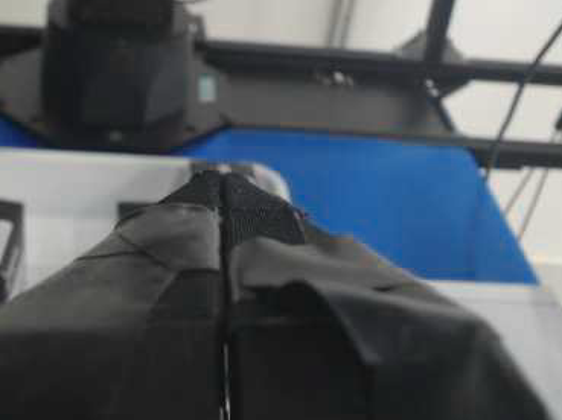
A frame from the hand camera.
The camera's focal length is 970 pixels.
**Question:** Can you tell how far pixel 542,229 is from the camera in m? A rough figure will do.
**Answer:** 1.80

**Question:** What's the depth of pixel 352,270 in this frame in m? A rough figure will do.
**Answer:** 0.09

**Question:** Judging by depth only, is pixel 395,209 nearer to the viewer than pixel 305,337? Answer yes or no.
**Answer:** no

**Question:** What's the 3D distance pixel 542,229 to pixel 305,337 in m? A rough figure will do.
**Answer:** 1.80

**Question:** Is pixel 457,64 more distant from the camera than 0.6 m? Answer yes or no.
**Answer:** yes

**Question:** In this picture, how far from the camera is pixel 530,139 in m? A rough figure will do.
**Answer:** 0.81

**Question:** Please compute the straight-line distance between pixel 530,139 and pixel 334,257. [m] A rough figure will do.
**Answer:** 0.75

**Question:** How far off is pixel 334,257 from whoever took this picture in m? A rough figure will do.
**Answer:** 0.09

